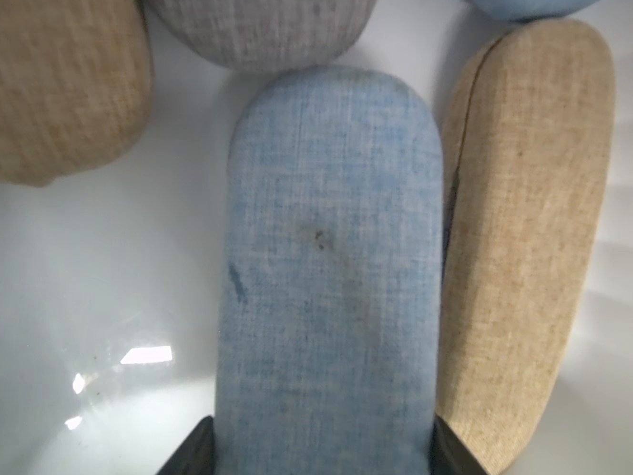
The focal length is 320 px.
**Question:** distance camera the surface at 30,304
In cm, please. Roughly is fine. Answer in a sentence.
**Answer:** I'd estimate 10 cm.

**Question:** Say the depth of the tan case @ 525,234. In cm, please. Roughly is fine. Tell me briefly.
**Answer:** Looks like 10 cm.

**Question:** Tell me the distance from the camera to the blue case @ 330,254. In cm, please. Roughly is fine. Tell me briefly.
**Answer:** Roughly 8 cm.

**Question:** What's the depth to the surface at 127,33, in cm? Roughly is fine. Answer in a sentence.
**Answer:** I'd estimate 7 cm.

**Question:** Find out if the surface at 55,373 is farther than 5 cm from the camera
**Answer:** Yes

